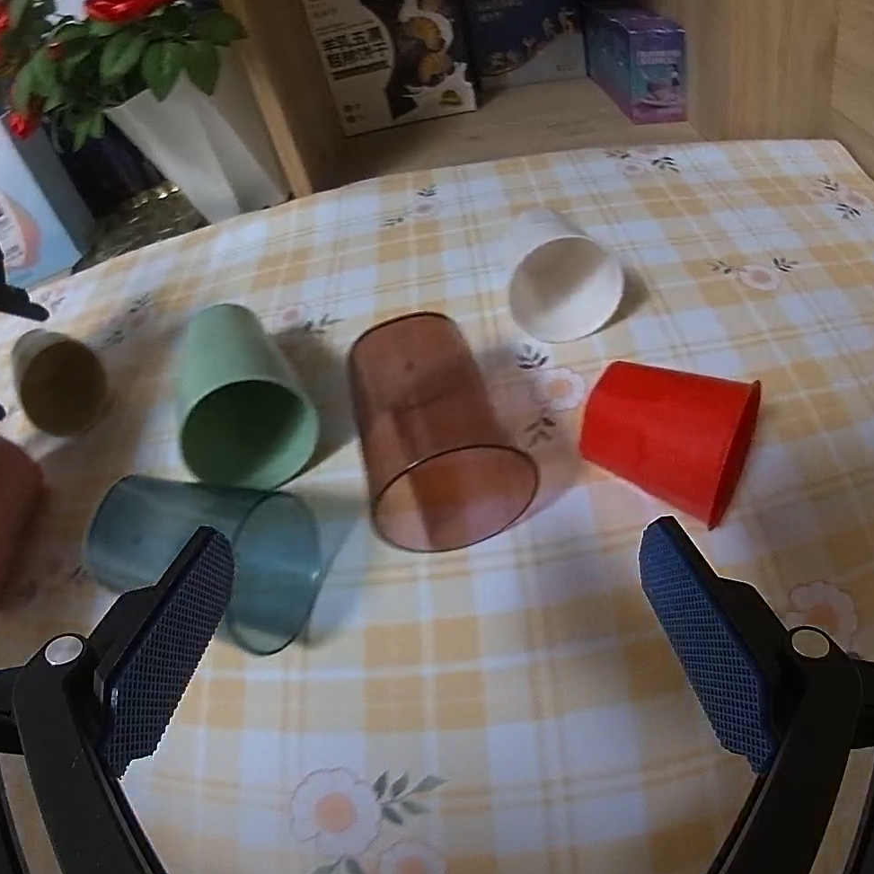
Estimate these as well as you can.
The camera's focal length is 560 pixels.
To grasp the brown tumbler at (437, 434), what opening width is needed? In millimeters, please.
57 millimeters.
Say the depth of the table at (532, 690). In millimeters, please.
192 millimeters.
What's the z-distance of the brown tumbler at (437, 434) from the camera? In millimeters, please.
204 millimeters.
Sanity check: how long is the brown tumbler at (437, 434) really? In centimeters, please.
10.8 centimeters.
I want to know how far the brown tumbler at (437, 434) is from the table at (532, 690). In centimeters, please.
10.8 centimeters.
